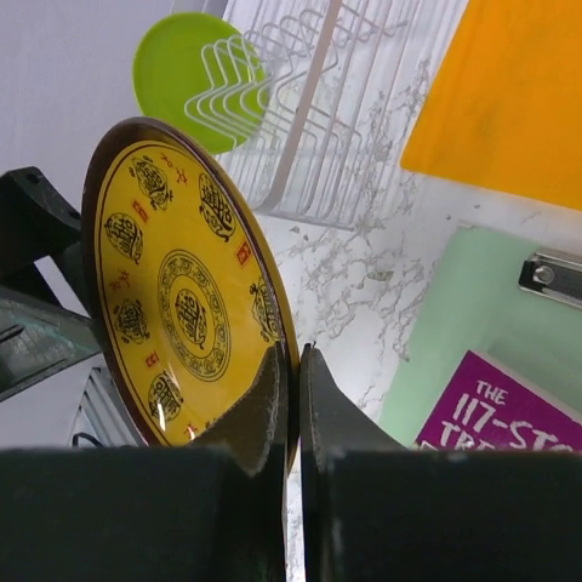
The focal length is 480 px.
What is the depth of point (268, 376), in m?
0.12
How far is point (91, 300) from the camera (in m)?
0.25
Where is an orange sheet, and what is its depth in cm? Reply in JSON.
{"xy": [560, 102], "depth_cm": 30.0}
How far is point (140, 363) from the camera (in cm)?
23.3
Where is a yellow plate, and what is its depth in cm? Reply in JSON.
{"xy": [188, 297], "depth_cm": 19.7}
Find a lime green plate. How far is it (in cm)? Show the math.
Pixel: (172, 73)
Endpoints: (140, 42), (263, 113)
Size in the image = sqrt((263 - 140)^2 + (113 - 42)^2) = 142 px
True size: about 15.0 cm
Depth = focal length * true size / size in the image = 480 * 15.0 / 142 = 50.7 cm
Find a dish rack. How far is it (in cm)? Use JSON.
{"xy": [336, 72], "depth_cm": 48.1}
